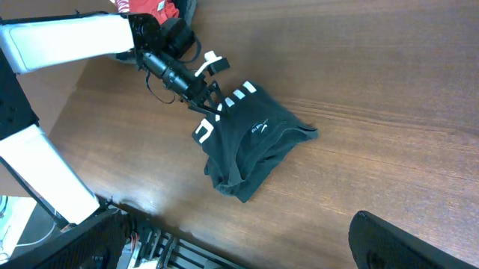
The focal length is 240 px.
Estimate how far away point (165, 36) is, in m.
0.482
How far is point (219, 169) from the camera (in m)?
0.509
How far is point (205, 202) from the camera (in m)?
0.542
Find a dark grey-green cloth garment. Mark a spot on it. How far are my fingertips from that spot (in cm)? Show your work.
Where the fingertips would meet: pixel (236, 222), depth: about 9.5 cm
Dark grey-green cloth garment: pixel (247, 139), depth: about 50.4 cm
Forward = object depth - fingertip depth = 50.4 - 9.5 = 40.9 cm
Right of the fingertips: about 2.1 cm
Down from the fingertips: about -2.3 cm
Straight-line distance = sqrt(forward^2 + right^2 + down^2) = sqrt(40.9^2 + 2.1^2 + (-2.3)^2) = 41.0 cm
